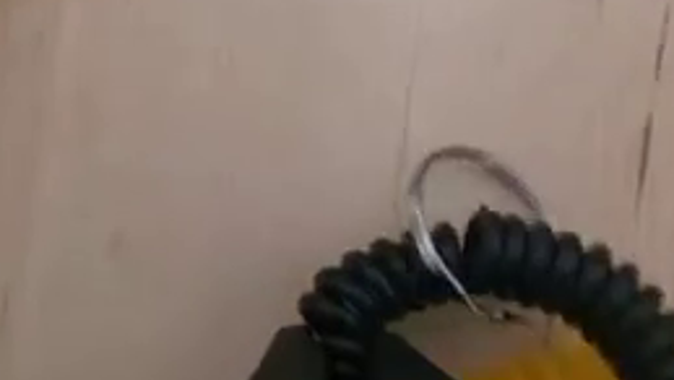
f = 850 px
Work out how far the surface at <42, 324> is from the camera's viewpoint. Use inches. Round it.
5 in.
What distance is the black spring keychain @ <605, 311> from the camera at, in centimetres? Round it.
10 cm.
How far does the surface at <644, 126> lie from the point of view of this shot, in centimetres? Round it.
12 cm.
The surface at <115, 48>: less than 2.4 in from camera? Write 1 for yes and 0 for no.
0
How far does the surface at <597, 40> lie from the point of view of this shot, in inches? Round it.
5 in.
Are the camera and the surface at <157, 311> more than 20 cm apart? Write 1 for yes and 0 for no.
0
